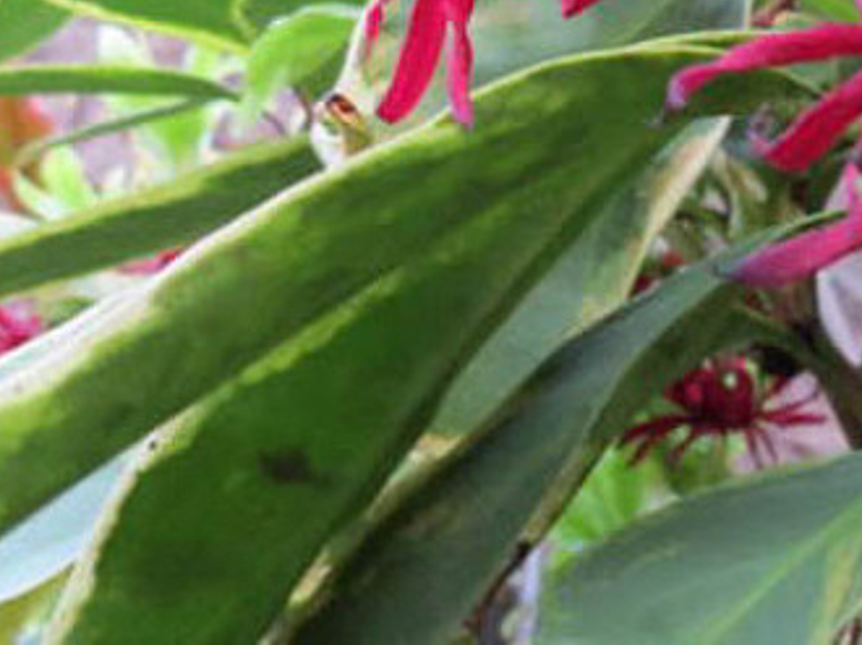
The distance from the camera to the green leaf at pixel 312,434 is 257 mm.
